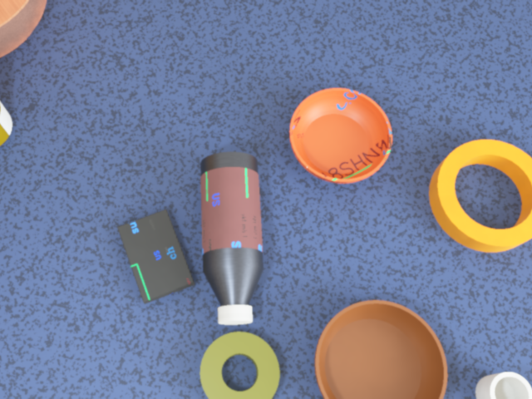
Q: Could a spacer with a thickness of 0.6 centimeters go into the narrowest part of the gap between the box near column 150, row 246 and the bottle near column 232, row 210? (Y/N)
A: Y.
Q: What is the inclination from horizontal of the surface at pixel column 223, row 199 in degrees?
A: About 16°.
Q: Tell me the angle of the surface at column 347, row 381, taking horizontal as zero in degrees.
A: About 0°.
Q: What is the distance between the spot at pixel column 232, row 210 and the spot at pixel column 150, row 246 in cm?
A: About 8.9 centimeters.
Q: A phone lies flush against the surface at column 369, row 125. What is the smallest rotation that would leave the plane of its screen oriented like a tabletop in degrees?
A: About 43°.
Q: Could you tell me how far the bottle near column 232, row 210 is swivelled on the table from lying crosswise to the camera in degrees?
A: About 87°.
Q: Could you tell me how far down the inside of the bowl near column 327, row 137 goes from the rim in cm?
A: About 2.4 centimeters.
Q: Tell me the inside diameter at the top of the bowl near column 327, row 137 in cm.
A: About 9.4 centimeters.
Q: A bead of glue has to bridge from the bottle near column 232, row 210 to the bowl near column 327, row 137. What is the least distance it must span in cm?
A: About 3.7 centimeters.
